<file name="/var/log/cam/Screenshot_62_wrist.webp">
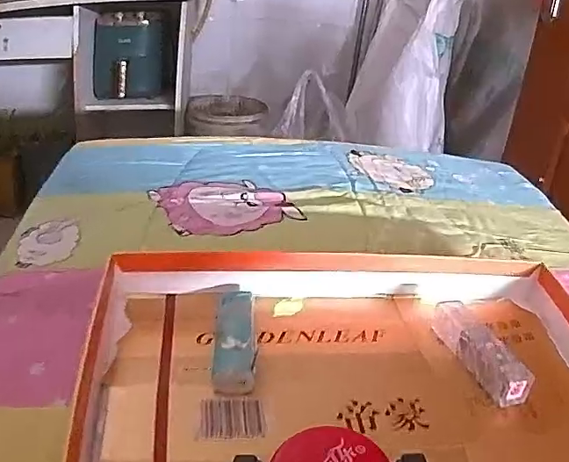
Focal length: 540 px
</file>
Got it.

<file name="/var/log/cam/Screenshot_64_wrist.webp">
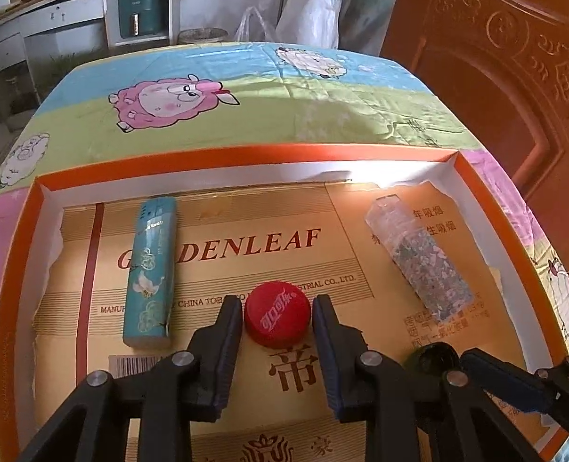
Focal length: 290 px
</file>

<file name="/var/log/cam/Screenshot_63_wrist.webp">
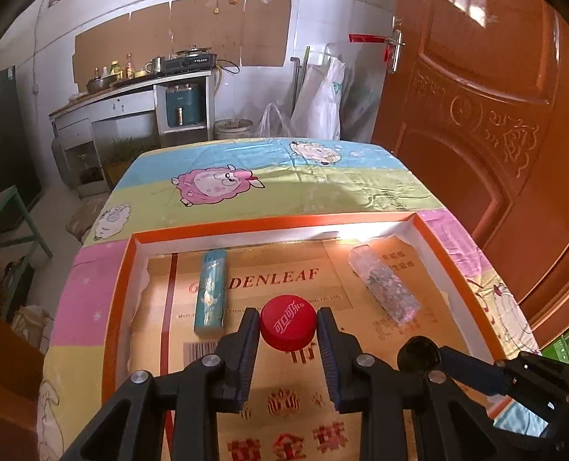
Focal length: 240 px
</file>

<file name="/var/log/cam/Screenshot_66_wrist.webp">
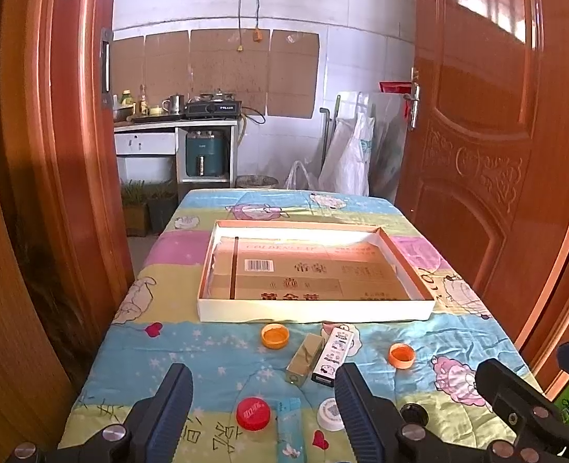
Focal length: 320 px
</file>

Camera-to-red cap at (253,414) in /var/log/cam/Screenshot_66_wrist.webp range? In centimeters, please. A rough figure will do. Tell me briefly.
24 cm, roughly.
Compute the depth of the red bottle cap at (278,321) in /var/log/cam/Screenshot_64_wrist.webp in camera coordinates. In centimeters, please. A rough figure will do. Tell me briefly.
Close to 11 cm.
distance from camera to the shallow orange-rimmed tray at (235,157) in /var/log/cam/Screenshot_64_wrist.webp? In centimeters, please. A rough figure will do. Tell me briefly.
About 16 cm.
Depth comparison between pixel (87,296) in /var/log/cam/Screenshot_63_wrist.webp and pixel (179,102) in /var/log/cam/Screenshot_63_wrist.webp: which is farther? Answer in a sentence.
The farther one is pixel (179,102) in /var/log/cam/Screenshot_63_wrist.webp.
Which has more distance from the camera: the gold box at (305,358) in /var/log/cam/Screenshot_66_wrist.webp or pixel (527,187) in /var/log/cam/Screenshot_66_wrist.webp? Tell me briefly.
pixel (527,187) in /var/log/cam/Screenshot_66_wrist.webp
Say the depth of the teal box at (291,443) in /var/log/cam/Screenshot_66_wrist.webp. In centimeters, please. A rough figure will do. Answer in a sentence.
I'd say 22 cm.
